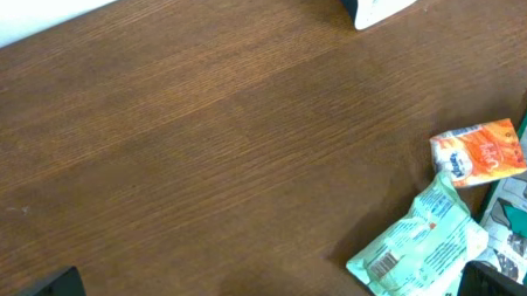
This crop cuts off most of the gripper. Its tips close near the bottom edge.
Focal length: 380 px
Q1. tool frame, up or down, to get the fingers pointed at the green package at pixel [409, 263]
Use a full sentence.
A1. In the end effector's frame, pointing straight at the green package at pixel [409, 263] requires the gripper to move down.

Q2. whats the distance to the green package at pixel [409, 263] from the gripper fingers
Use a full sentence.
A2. Distance from the claw tips to the green package at pixel [409, 263] is estimated at 28.1 cm.

